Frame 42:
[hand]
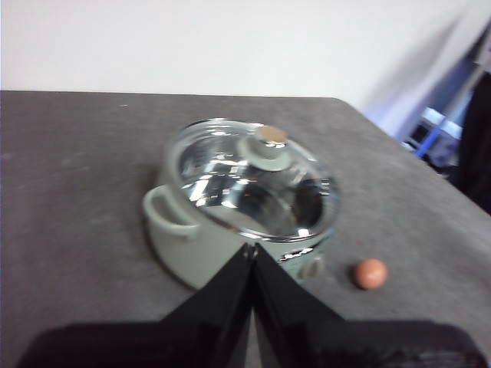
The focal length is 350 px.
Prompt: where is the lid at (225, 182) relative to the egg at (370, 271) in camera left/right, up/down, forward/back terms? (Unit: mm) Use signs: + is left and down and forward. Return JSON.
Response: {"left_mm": 220, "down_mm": -135, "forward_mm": 28}

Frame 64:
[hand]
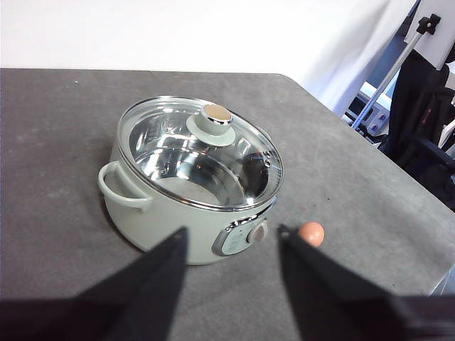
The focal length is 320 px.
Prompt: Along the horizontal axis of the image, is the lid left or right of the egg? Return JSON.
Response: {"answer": "left"}

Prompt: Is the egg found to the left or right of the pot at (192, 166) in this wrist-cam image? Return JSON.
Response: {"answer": "right"}

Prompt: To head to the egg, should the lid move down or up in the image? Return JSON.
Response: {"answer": "down"}

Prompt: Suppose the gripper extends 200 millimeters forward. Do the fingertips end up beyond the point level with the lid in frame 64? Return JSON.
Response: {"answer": false}

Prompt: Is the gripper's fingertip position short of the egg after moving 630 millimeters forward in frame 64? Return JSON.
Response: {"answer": false}

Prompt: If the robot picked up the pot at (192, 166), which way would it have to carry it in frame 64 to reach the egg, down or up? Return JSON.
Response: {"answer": "down"}

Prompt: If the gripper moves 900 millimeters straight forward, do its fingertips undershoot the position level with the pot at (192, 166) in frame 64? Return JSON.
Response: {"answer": false}

